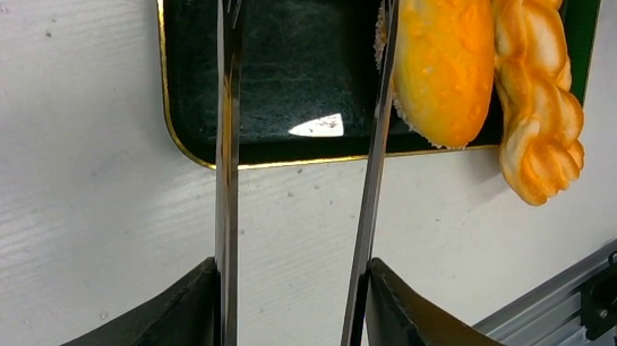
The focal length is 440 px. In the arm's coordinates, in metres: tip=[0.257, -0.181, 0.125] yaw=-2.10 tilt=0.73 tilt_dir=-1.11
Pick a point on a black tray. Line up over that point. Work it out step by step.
Black tray: at (308, 68)
Spot straight below the gripper: (219, 186)
Gap right in the picture ≈ 0.055 m
Gap up in the picture ≈ 0.064 m
Picture right, in the arm's axes = (cos(yaw), sin(yaw)) = (cos(-2.10), sin(-2.10)) = (-0.505, -0.863)
Picture up, in the arm's axes = (-sin(yaw), cos(yaw)) = (0.863, -0.505)
Move = gap right × picture right + gap up × picture up = 0.055 × (-0.505, -0.863) + 0.064 × (0.863, -0.505) = (0.027, -0.080) m
Target = tip + move = (0.257, -0.181) + (0.027, -0.080) = (0.284, -0.261) m
Length of the move = √(0.027² + (-0.080)²) = 0.084 m
Lined up to begin with (within 0.02 m)? 0.084 ≥ 0.02, so no
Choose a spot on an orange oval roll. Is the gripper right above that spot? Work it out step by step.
Orange oval roll: at (444, 49)
Spot straight below the gripper: (219, 186)
Gap right in the picture ≈ 0.111 m
Gap up in the picture ≈ 0.074 m
Picture right, in the arm's axes = (cos(yaw), sin(yaw)) = (cos(-2.10), sin(-2.10)) = (-0.505, -0.863)
Picture up, in the arm's axes = (-sin(yaw), cos(yaw)) = (0.863, -0.505)
Move = gap right × picture right + gap up × picture up = 0.111 × (-0.505, -0.863) + 0.074 × (0.863, -0.505) = (0.008, -0.133) m
Target = tip + move = (0.257, -0.181) + (0.008, -0.133) = (0.265, -0.314) m
Length of the move = √(0.008² + (-0.133)²) = 0.133 m
Lined up (within 0.02 m)? 0.133 ≥ 0.02, so no
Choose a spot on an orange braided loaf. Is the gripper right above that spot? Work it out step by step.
Orange braided loaf: at (541, 150)
Spot straight below the gripper: (219, 186)
Gap right in the picture ≈ 0.218 m
Gap up in the picture ≈ 0.009 m
Picture right, in the arm's axes = (cos(yaw), sin(yaw)) = (cos(-2.10), sin(-2.10)) = (-0.505, -0.863)
Picture up, in the arm's axes = (-sin(yaw), cos(yaw)) = (0.863, -0.505)
Move = gap right × picture right + gap up × picture up = 0.218 × (-0.505, -0.863) + 0.009 × (0.863, -0.505) = (-0.102, -0.193) m
Target = tip + move = (0.257, -0.181) + (-0.102, -0.193) = (0.155, -0.374) m
Length of the move = √((-0.102)² + (-0.193)²) = 0.218 m
Lined up (within 0.02 m)? 0.218 ≥ 0.02, so no
